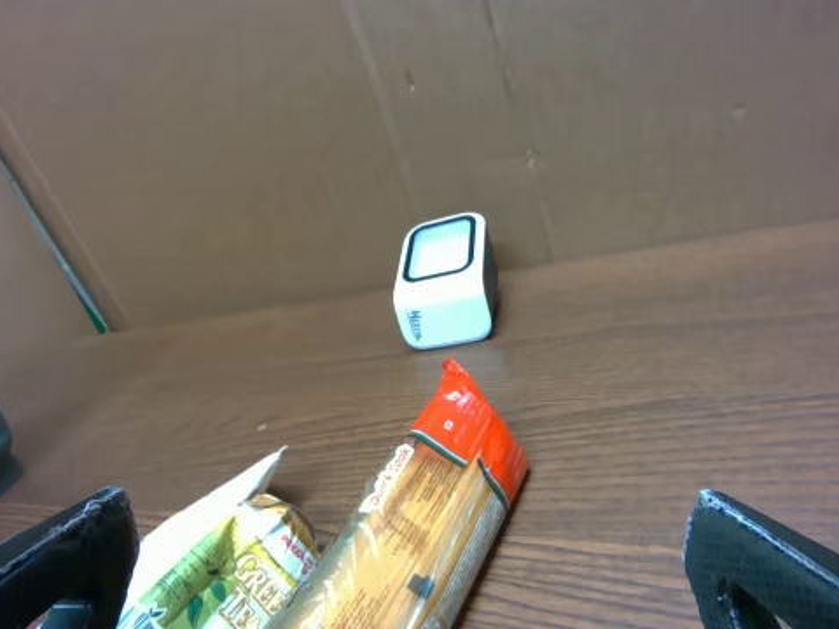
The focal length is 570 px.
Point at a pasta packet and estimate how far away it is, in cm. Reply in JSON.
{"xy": [397, 570], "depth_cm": 27.0}
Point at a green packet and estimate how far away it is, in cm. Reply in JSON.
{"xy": [229, 579], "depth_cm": 31.2}
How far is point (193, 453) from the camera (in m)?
0.526
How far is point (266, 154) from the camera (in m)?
0.722
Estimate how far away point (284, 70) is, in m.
0.653
